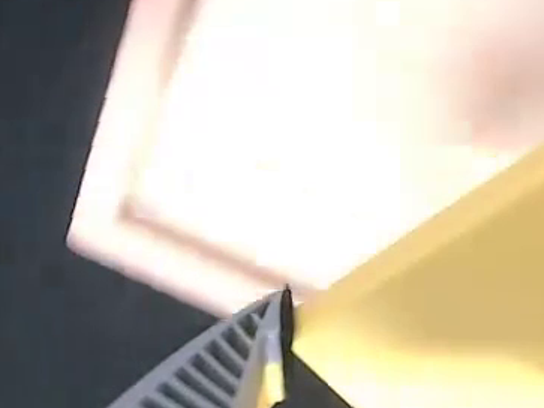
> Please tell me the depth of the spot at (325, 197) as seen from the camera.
170 mm.
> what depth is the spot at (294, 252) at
175 mm.
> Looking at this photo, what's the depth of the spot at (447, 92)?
153 mm.
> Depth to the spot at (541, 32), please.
144 mm.
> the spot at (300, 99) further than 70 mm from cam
Yes.
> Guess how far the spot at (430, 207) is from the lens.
164 mm.
